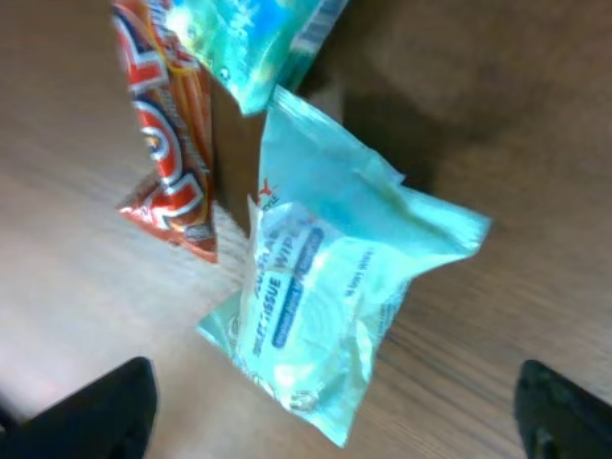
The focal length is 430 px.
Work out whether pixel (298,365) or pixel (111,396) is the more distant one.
pixel (298,365)
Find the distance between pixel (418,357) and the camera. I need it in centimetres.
17.5 centimeters
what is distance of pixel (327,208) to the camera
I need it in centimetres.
12.6 centimeters
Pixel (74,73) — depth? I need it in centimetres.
23.8 centimeters
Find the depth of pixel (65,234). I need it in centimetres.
29.9 centimeters
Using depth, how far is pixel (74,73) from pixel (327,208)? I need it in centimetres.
19.0 centimeters
